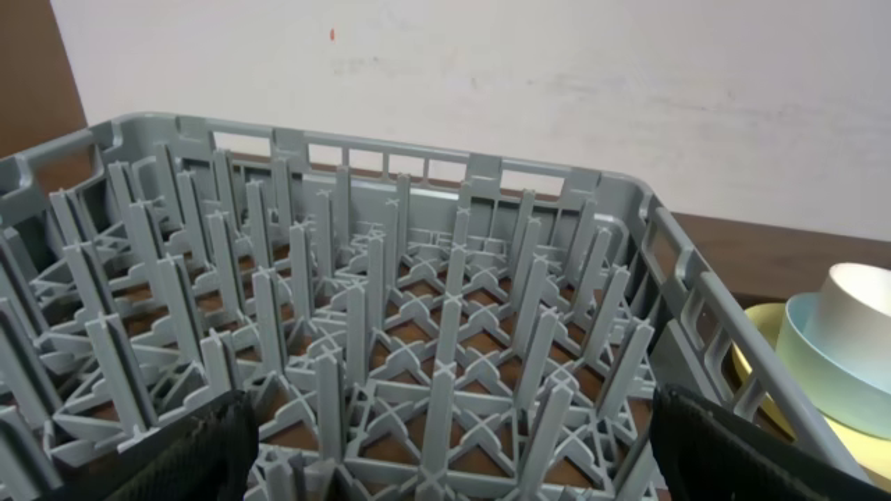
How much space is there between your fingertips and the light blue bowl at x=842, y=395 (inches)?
It's 13.4 in.
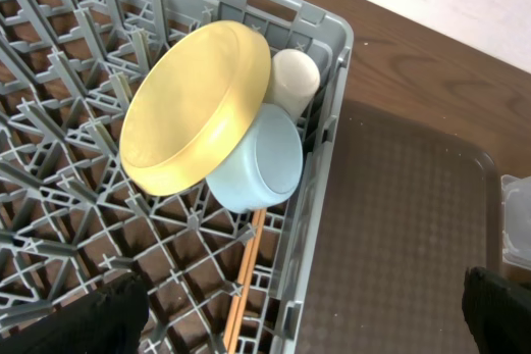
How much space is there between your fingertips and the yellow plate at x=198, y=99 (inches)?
It's 8.6 in.
